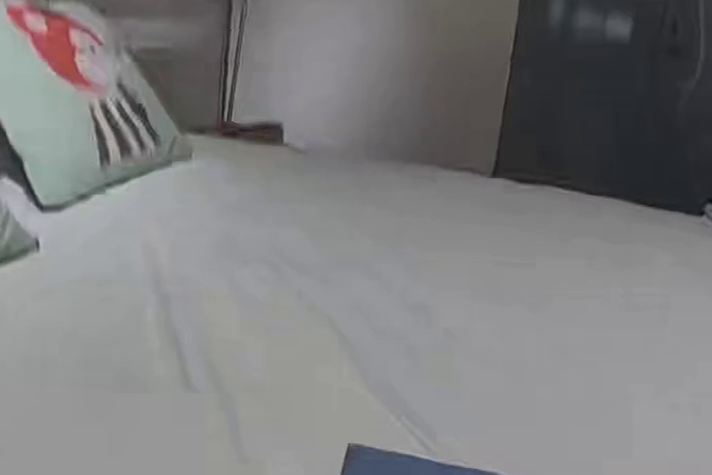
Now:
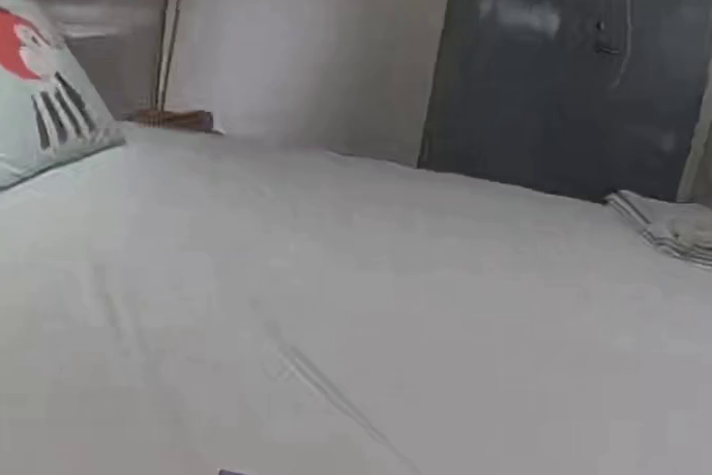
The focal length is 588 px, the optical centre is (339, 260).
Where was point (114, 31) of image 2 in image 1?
[176, 44]
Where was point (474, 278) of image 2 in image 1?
[587, 306]
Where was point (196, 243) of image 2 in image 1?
[275, 269]
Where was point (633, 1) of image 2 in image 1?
[709, 0]
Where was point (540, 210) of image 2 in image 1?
[640, 224]
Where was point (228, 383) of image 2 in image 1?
[322, 446]
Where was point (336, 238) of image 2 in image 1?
[431, 261]
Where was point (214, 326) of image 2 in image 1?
[302, 371]
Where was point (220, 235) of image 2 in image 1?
[302, 259]
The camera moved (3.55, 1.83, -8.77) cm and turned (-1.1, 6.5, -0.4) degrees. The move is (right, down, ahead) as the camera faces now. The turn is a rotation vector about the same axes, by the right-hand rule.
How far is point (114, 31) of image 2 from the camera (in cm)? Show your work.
In image 1: (176, 44)
Lens distortion: too large to triangulate
Depth ≈ 210.2 cm
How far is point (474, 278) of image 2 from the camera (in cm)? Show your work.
In image 1: (587, 306)
Lens distortion: too large to triangulate
Depth ≈ 77.7 cm
